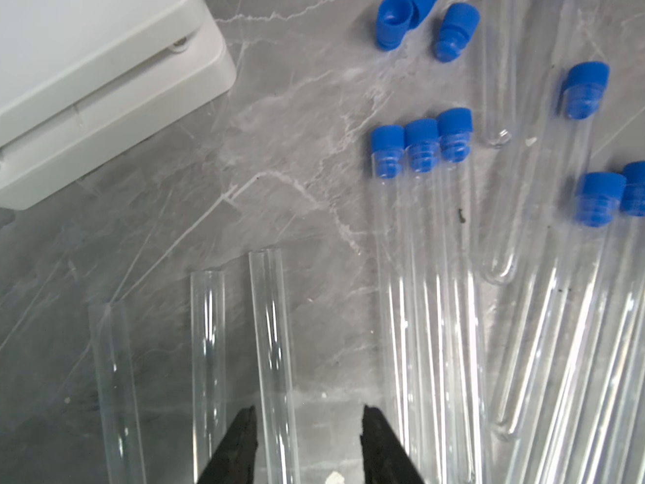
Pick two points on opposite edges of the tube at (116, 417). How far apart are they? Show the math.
Actual size ≈ 1.9 cm
Edges: (101, 420), (138, 415)
Apparent size = √((138 − 101)² + (420 − 415)²) = 37 px
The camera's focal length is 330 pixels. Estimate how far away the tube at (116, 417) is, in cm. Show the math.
Distance from the camera = focal length × actual size ÷ apparent size = 330 × 1.9 ÷ 37 = 16.9 cm
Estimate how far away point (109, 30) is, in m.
0.121
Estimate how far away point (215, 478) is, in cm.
7.3
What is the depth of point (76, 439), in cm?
16.1
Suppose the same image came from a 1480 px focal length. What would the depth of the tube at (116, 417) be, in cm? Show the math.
Distance from the camera = focal length × actual size ÷ apparent size = 1480 × 1.9 ÷ 37 = 76.0 cm
